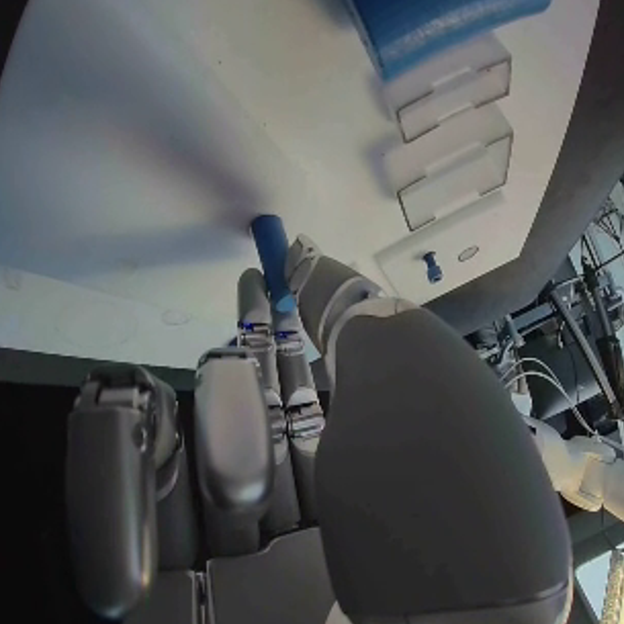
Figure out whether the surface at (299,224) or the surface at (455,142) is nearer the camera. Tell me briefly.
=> That's the surface at (455,142).
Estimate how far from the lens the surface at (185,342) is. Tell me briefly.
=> Depth: 245 mm.
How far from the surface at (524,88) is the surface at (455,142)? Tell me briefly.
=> It's about 53 mm.
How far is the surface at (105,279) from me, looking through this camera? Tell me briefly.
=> 142 mm from the camera.
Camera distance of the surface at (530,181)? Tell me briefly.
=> 169 mm, roughly.
